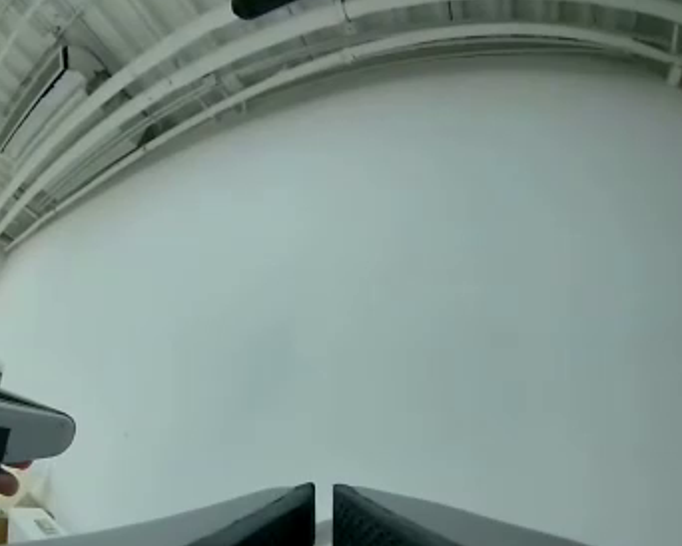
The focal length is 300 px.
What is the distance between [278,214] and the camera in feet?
3.132

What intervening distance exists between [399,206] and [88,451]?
4.046 feet

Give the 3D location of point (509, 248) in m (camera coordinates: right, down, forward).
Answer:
(0.379, -0.068, 0.647)

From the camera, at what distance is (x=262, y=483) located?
49.2cm

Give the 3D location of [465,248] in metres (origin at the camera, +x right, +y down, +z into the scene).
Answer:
(0.285, -0.064, 0.679)

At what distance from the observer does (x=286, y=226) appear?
910mm

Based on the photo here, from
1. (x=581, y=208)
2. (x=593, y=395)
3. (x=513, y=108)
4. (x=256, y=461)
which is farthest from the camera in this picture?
(x=513, y=108)

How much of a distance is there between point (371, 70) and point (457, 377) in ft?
4.869

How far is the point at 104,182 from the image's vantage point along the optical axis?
5.989 feet

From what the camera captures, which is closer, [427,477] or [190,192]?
[427,477]

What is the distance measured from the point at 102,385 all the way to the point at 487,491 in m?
1.157

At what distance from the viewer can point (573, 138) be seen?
80.5 centimetres

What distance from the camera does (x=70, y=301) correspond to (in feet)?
3.909

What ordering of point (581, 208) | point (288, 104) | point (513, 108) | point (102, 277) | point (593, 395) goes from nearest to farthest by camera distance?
point (593, 395) < point (581, 208) < point (513, 108) < point (102, 277) < point (288, 104)

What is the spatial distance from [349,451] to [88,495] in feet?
2.900

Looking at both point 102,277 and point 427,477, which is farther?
point 102,277

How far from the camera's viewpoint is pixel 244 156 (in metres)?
1.266

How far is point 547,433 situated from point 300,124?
4.438ft

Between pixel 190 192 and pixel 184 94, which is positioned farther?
pixel 184 94

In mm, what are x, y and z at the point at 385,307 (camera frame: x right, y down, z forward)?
(98, 74, 648)

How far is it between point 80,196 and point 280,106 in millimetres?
1716

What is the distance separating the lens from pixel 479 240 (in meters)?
0.681

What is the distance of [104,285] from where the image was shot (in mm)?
1124
